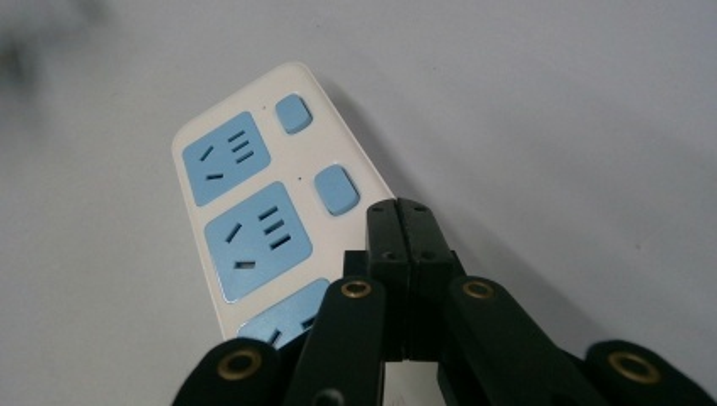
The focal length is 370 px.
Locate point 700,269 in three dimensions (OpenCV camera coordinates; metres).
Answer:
(0.104, 0.020, 0.110)

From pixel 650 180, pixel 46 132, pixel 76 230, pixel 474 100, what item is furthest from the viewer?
pixel 46 132

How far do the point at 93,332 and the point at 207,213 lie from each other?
0.294 feet

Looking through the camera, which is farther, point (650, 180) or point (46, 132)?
point (46, 132)

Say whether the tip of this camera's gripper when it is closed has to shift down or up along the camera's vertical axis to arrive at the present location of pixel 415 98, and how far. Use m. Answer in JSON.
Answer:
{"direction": "up", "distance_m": 0.054}

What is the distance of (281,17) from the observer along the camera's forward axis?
0.740ft

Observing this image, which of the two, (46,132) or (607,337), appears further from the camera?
(46,132)

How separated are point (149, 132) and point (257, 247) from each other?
0.14m

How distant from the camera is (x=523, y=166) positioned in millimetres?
141

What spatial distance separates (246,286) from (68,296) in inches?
4.91

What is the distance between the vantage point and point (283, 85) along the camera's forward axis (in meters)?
0.16

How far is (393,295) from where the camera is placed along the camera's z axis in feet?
0.24

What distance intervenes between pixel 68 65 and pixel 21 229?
14.1cm

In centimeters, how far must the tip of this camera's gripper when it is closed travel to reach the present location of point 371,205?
0.8

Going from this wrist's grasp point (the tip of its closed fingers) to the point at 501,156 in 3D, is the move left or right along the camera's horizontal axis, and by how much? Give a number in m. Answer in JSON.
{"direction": "right", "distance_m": 0.048}

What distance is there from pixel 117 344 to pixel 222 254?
8.1cm

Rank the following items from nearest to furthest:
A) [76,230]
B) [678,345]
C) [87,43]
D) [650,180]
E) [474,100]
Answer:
1. [678,345]
2. [650,180]
3. [474,100]
4. [76,230]
5. [87,43]

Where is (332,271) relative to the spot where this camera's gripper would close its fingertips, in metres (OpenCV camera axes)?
(-0.017, 0.015, 0.001)

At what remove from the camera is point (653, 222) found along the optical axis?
0.391 feet

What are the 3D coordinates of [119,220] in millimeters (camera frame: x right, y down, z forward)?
(-126, 10, 193)

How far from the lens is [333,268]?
0.11m

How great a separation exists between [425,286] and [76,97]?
0.971ft

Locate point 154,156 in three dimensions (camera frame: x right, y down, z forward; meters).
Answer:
(-0.115, -0.026, 0.206)

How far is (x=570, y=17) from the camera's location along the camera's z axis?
16.2cm

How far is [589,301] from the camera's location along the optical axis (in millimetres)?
116

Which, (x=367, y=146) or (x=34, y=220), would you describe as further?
(x=34, y=220)

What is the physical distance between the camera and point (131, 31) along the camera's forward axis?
27.5 centimetres
